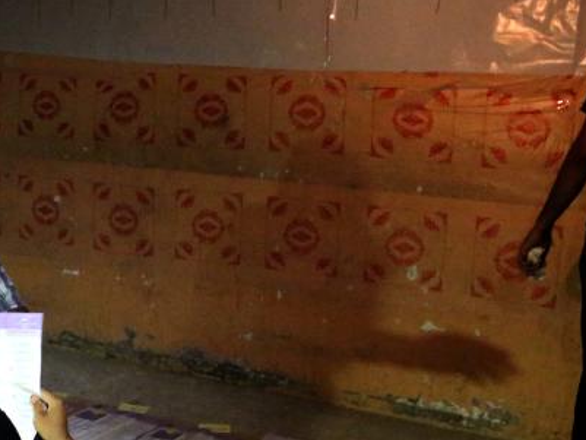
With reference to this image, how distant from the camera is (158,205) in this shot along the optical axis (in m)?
4.08

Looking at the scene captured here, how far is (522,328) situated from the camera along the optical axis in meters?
3.47

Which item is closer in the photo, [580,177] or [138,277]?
[580,177]

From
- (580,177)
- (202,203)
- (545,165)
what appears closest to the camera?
(580,177)

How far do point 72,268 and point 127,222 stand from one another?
0.41 m

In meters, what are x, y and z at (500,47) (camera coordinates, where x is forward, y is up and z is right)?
(3.40, 0.61, 0.74)

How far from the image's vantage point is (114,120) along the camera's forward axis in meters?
4.12

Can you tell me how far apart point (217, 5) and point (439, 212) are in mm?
1253

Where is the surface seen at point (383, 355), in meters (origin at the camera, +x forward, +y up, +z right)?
(3.74, -0.56, 0.37)

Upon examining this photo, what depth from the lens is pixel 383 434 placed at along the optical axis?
11.7 ft

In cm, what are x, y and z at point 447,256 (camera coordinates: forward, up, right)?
(355, -14, 59)

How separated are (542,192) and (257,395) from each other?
57.9 inches

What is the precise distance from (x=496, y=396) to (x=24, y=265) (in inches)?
91.7

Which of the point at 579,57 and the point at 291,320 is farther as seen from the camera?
the point at 291,320

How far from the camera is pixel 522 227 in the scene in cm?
342

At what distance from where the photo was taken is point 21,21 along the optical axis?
426 centimetres

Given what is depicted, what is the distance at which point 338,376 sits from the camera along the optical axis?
3.85 meters

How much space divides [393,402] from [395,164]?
3.21 ft

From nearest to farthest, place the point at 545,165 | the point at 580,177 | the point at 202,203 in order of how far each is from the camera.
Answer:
the point at 580,177
the point at 545,165
the point at 202,203

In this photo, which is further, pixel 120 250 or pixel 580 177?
pixel 120 250

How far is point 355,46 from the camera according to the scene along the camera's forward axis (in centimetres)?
362

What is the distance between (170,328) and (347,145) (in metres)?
1.19

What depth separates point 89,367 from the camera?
418 cm
